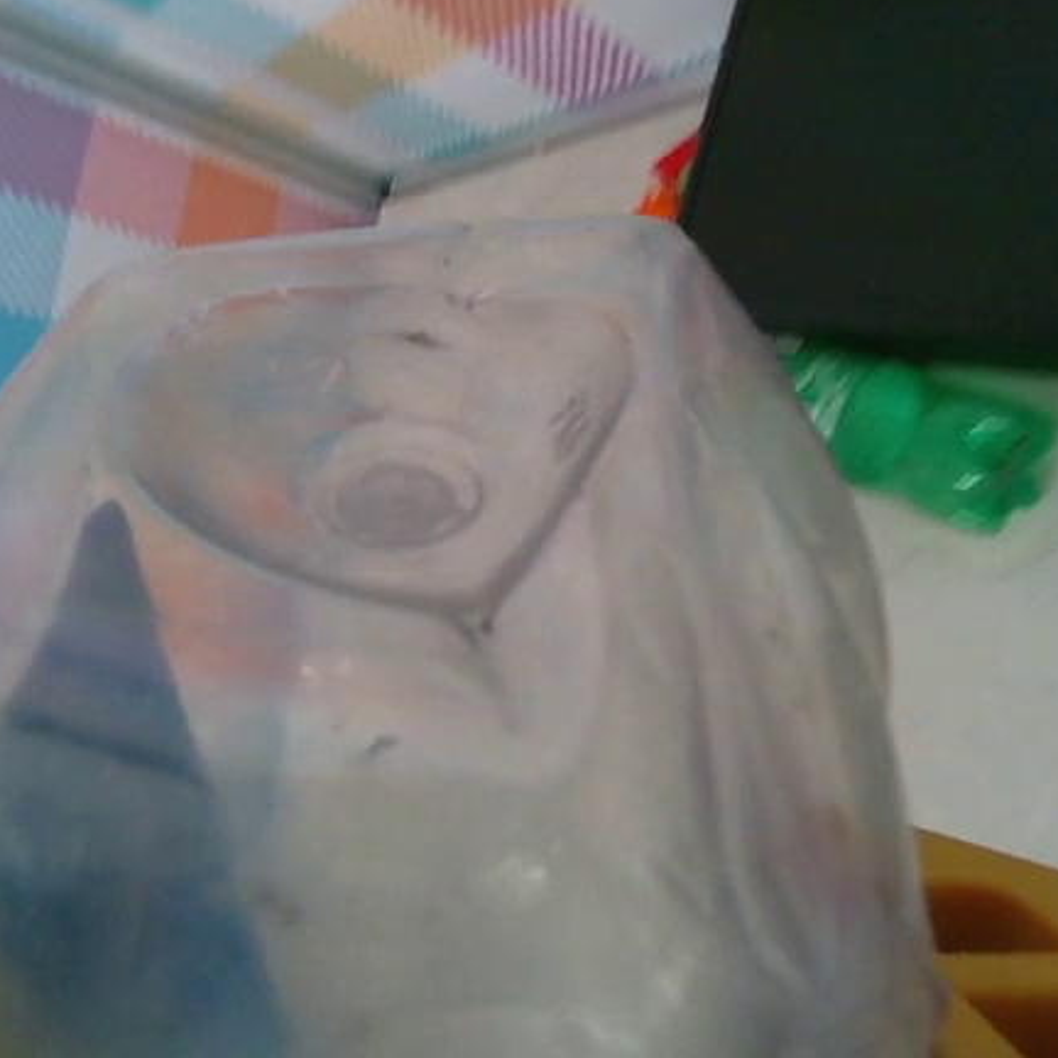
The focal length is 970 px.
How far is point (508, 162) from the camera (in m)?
0.744
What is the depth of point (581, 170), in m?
0.675
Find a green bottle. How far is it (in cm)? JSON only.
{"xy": [931, 444], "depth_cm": 39.1}
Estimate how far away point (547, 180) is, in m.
0.702
